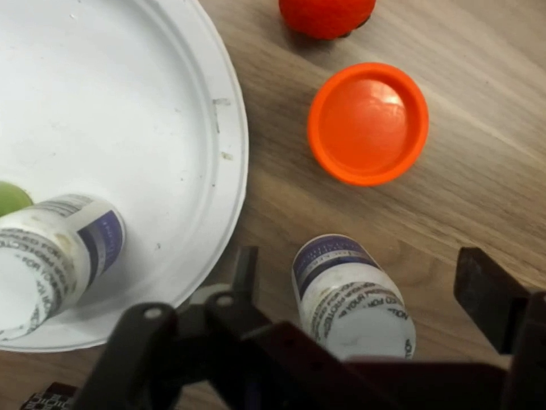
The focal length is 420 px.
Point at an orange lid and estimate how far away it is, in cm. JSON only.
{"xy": [369, 111], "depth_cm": 17.8}
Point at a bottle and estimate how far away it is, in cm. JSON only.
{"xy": [18, 274], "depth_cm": 14.9}
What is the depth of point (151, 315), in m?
0.107
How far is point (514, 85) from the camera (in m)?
0.231
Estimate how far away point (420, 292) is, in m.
0.250
